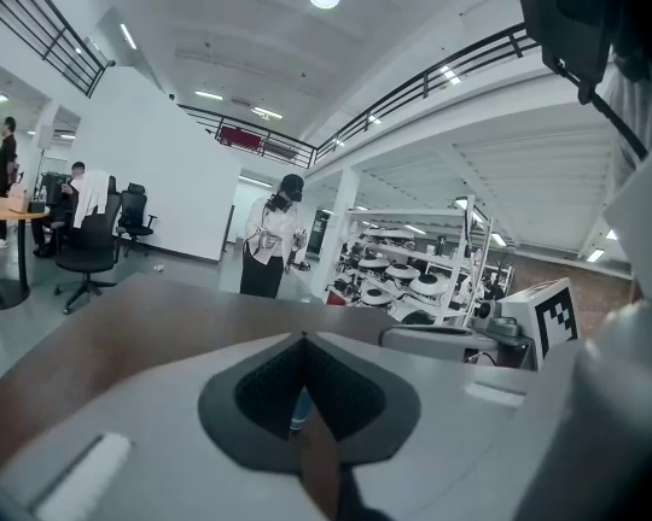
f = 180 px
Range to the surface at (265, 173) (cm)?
approximately 438.4 centimetres

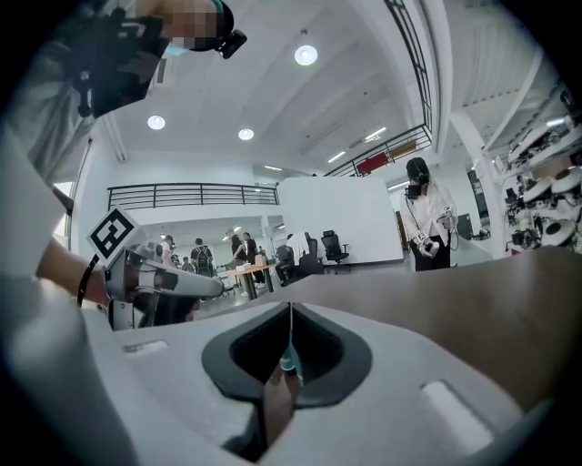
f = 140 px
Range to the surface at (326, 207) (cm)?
approximately 392.2 centimetres

